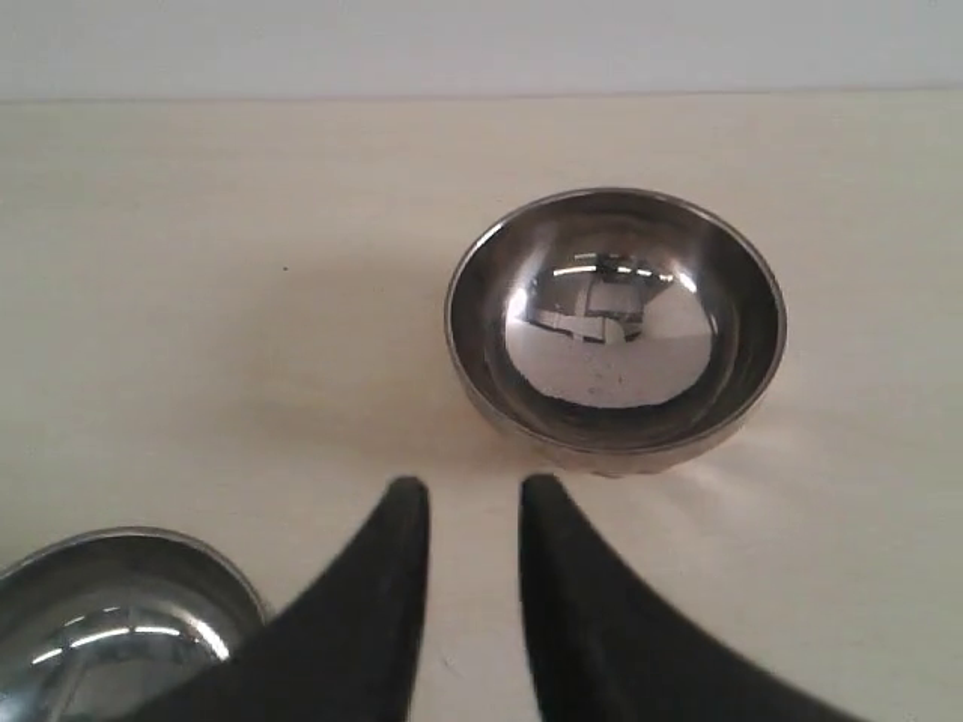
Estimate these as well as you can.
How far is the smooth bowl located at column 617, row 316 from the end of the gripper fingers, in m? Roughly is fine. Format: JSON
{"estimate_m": 0.22}
